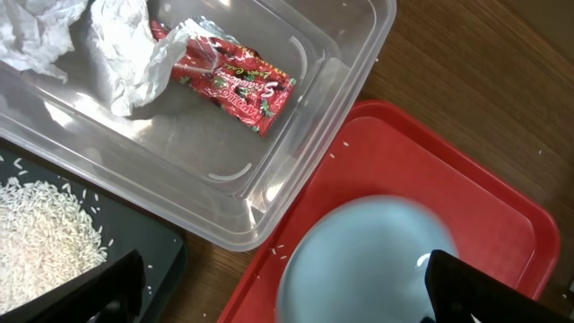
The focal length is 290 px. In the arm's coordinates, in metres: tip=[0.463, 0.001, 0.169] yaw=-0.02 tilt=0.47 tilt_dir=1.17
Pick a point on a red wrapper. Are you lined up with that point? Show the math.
Red wrapper: at (221, 68)
Spot straight below the gripper: (262, 217)
Error right in the picture: about -0.026 m
Error up in the picture: about 0.105 m
Picture right, in the arm's axes = (cos(yaw), sin(yaw)) = (cos(-0.02), sin(-0.02)) = (1.000, -0.020)
Picture up, in the arm's axes = (-sin(yaw), cos(yaw)) = (0.020, 1.000)
Move = error right * picture right + error up * picture up = -0.026 * (1.000, -0.020) + 0.105 * (0.020, 1.000) = (-0.024, 0.106) m
New position = tip + move = (0.463, 0.001) + (-0.024, 0.106) = (0.439, 0.107) m
Length of the move = sqrt((-0.024)^2 + 0.106^2) = 0.109 m
Lined up (within 0.02 m)? 0.109 >= 0.02, so no
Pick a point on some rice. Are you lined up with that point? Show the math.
Rice: at (50, 240)
Spot straight below the gripper: (262, 217)
Error right in the picture: about -0.166 m
Error up in the picture: about -0.036 m
Picture right, in the arm's axes = (cos(yaw), sin(yaw)) = (cos(-0.02), sin(-0.02)) = (1.000, -0.020)
Picture up, in the arm's axes = (-sin(yaw), cos(yaw)) = (0.020, 1.000)
Move = error right * picture right + error up * picture up = -0.166 * (1.000, -0.020) + (-0.036) * (0.020, 1.000) = (-0.167, -0.033) m
New position = tip + move = (0.463, 0.001) + (-0.167, -0.033) = (0.296, -0.032) m
Length of the move = sqrt((-0.167)^2 + (-0.033)^2) = 0.170 m
Lined up (within 0.02 m)? 0.170 >= 0.02, so no
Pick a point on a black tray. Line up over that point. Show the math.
Black tray: at (138, 233)
Spot straight below the gripper: (262, 217)
Error right in the picture: about -0.098 m
Error up in the picture: about -0.033 m
Picture right, in the arm's axes = (cos(yaw), sin(yaw)) = (cos(-0.02), sin(-0.02)) = (1.000, -0.020)
Picture up, in the arm's axes = (-sin(yaw), cos(yaw)) = (0.020, 1.000)
Move = error right * picture right + error up * picture up = -0.098 * (1.000, -0.020) + (-0.033) * (0.020, 1.000) = (-0.099, -0.031) m
New position = tip + move = (0.463, 0.001) + (-0.099, -0.031) = (0.364, -0.030) m
Length of the move = sqrt((-0.099)^2 + (-0.031)^2) = 0.104 m
Lined up before the move (within 0.02 m)? 0.104 >= 0.02, so no
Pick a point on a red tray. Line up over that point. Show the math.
Red tray: at (389, 157)
Spot straight below the gripper: (262, 217)
Error right in the picture: about 0.135 m
Error up in the picture: about 0.035 m
Picture right, in the arm's axes = (cos(yaw), sin(yaw)) = (cos(-0.02), sin(-0.02)) = (1.000, -0.020)
Picture up, in the arm's axes = (-sin(yaw), cos(yaw)) = (0.020, 1.000)
Move = error right * picture right + error up * picture up = 0.135 * (1.000, -0.020) + 0.035 * (0.020, 1.000) = (0.136, 0.032) m
New position = tip + move = (0.463, 0.001) + (0.136, 0.032) = (0.599, 0.033) m
Length of the move = sqrt(0.136^2 + 0.032^2) = 0.140 m
Lined up before the move (within 0.02 m)? 0.140 >= 0.02, so no
